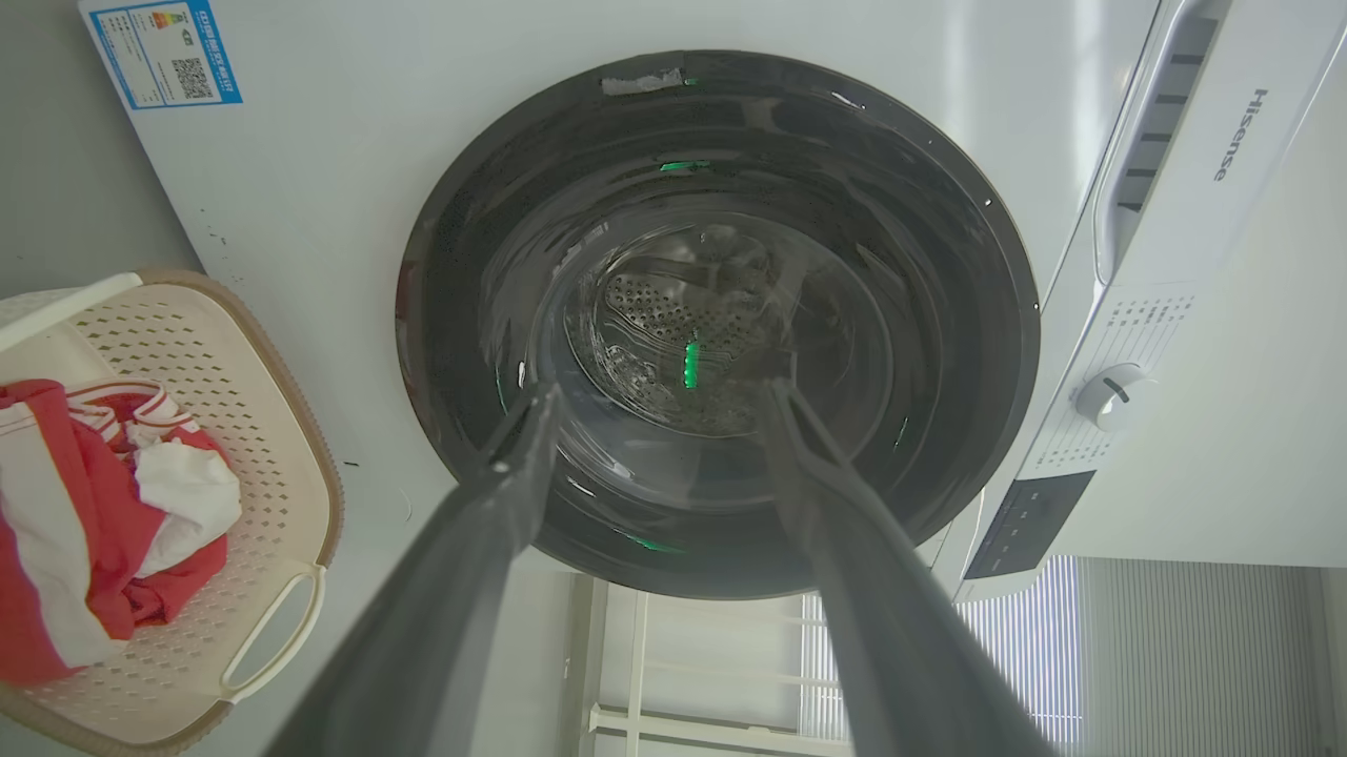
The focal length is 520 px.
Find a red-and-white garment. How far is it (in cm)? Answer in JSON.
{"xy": [119, 482], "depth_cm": 35.7}
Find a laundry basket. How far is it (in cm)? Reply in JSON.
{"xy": [156, 324], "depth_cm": 37.7}
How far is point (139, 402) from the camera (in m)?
0.41
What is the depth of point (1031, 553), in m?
0.58
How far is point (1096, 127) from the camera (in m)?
0.32
